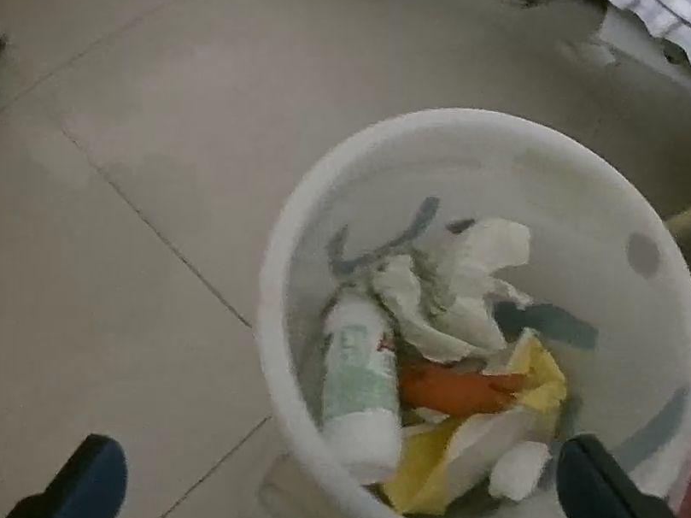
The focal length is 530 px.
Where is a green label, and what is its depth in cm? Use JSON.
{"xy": [355, 382], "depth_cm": 24.8}
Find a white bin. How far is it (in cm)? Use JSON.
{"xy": [289, 250], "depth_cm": 17.7}
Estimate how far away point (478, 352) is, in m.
0.267
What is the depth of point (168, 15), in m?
0.687
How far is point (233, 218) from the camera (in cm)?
53.8
